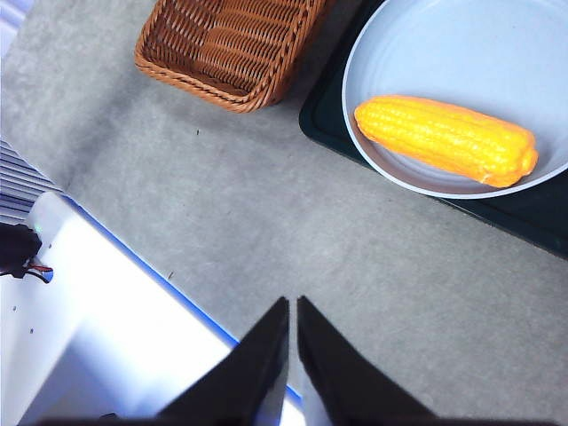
Prompt: What's the biggest dimension of the yellow-orange corn at pixel 445,138?
[A] 4 cm [B] 13 cm [C] 6 cm [D] 9 cm
Response: B

Prompt: depth from camera for the brown wicker basket at pixel 225,44
[A] 21 cm [B] 43 cm [C] 88 cm [D] 181 cm
Response: B

Prompt: I'm about to grab the yellow-orange corn at pixel 445,138. How wide is it?
[A] 5 cm [B] 12 cm [C] 7 cm [D] 3 cm
Response: A

